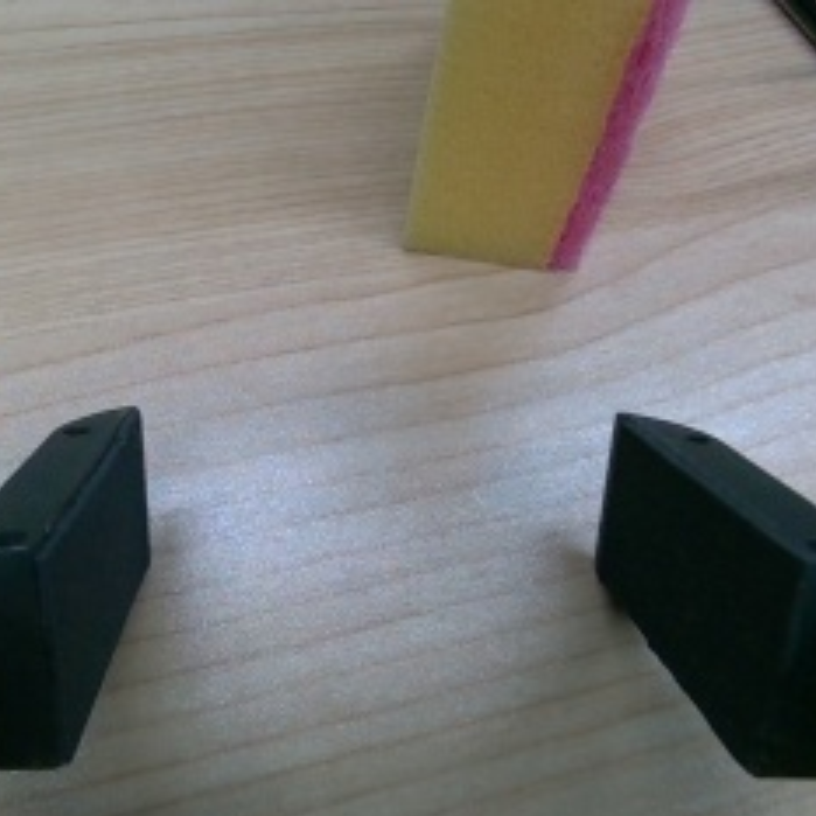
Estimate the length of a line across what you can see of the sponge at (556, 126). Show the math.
Real size ~ 3.0 cm
Edge pixels: (427, 103), (630, 140)
Size in pixels = sqrt((630 - 427)**2 + (140 - 103)**2) = 206 px
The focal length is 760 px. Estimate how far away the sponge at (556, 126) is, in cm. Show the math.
Distance from the camera = focal length * real size / size in pixels = 760 * 3.0 / 206 = 11.1 cm
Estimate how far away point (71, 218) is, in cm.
14.0
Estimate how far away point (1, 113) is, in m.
0.154
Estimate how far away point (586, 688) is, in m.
0.099
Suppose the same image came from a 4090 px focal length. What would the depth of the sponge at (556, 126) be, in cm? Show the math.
Distance from the camera = focal length * real size / size in pixels = 4090 * 3.0 / 206 = 59.6 cm
